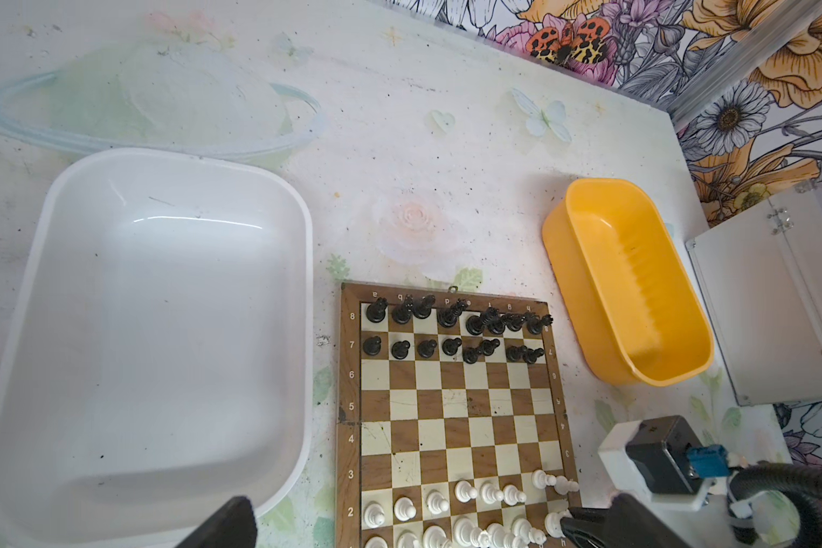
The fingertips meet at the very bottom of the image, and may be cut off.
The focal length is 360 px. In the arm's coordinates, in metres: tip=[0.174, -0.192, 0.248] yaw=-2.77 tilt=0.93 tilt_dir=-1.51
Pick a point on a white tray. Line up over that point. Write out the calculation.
White tray: at (150, 416)
Spot straight below the gripper: (319, 492)
Gap right in the image ≈ -0.126 m
Gap up in the image ≈ 0.050 m
Image right, in the arm's axes = (cos(yaw), sin(yaw)) = (cos(-2.77), sin(-2.77)) = (-0.932, -0.363)
Image up, in the arm's axes = (-sin(yaw), cos(yaw)) = (0.363, -0.932)
Move = gap right · image right + gap up · image up = -0.126 · (-0.932, -0.363) + 0.050 · (0.363, -0.932) = (0.136, -0.001) m
Goal = tip + move = (0.174, -0.192) + (0.136, -0.001) = (0.310, -0.193) m
Length of the move = √(0.136² + (-0.001)²) = 0.136 m
Lined up already (within 0.02 m)? 0.136 ≥ 0.02, so no
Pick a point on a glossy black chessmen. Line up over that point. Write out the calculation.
Glossy black chessmen: at (376, 308)
Spot straight below the gripper: (319, 492)
Gap right in the image ≈ 0.030 m
Gap up in the image ≈ 0.141 m
Image right, in the arm's axes = (cos(yaw), sin(yaw)) = (cos(-2.77), sin(-2.77)) = (-0.932, -0.363)
Image up, in the arm's axes = (-sin(yaw), cos(yaw)) = (0.363, -0.932)
Move = gap right · image right + gap up · image up = 0.030 · (-0.932, -0.363) + 0.141 · (0.363, -0.932) = (0.023, -0.142) m
Goal = tip + move = (0.174, -0.192) + (0.023, -0.142) = (0.197, -0.334) m
Length of the move = √(0.023² + (-0.142)²) = 0.144 m
Lined up already (within 0.02 m)? 0.144 ≥ 0.02, so no
